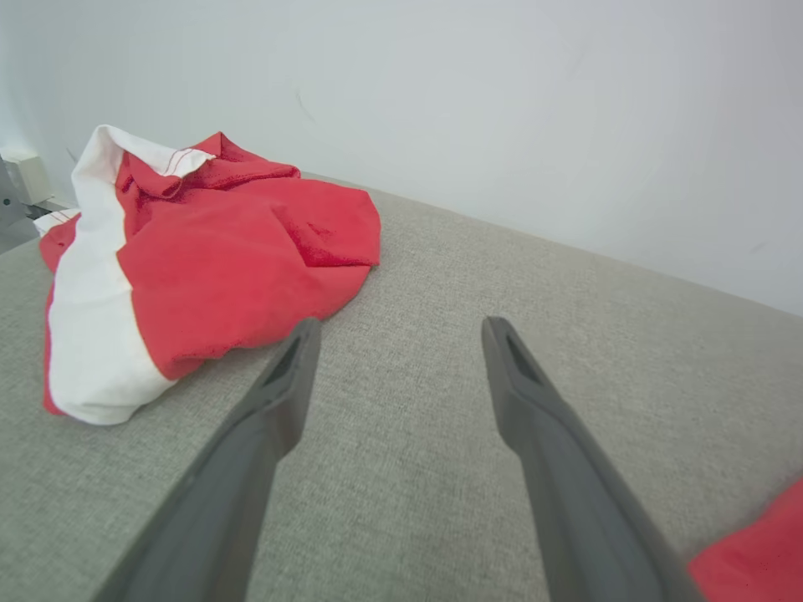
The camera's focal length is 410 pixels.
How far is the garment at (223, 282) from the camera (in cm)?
20.6
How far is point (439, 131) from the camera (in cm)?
50.0
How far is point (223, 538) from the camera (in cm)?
6.0
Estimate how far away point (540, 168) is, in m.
0.487
